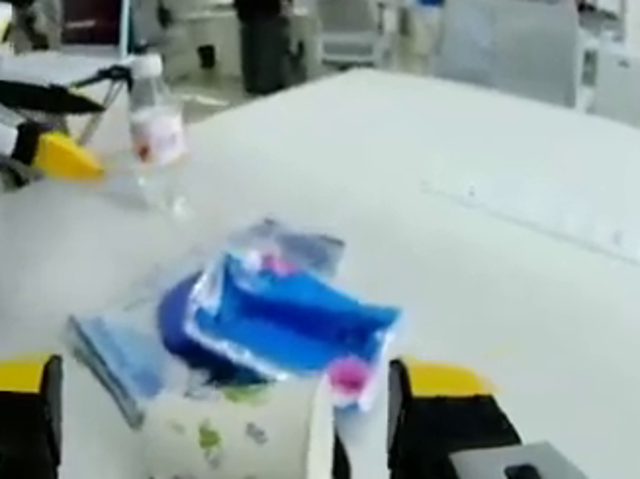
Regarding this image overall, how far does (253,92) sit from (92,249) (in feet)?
11.784

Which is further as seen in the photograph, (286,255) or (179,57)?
(179,57)

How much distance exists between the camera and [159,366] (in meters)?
0.265

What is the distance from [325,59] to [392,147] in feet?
8.177

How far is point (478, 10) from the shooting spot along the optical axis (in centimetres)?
108.1

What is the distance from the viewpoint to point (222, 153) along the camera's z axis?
0.598m

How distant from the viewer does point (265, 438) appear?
0.517 ft

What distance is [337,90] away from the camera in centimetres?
90.8

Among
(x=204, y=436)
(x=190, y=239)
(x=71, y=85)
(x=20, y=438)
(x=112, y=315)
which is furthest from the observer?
(x=71, y=85)

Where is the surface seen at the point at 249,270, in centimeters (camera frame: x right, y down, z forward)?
(-4.9, 2.3, 29.3)

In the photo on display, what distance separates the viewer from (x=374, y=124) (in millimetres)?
703

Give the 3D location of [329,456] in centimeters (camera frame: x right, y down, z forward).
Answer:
(1.1, 11.1, 19.2)

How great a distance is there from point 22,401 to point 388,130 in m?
0.673

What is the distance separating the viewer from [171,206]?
1.497 feet

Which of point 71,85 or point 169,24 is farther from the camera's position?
point 169,24

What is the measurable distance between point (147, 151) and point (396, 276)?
11.08 inches

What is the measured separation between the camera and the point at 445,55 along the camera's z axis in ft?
3.820
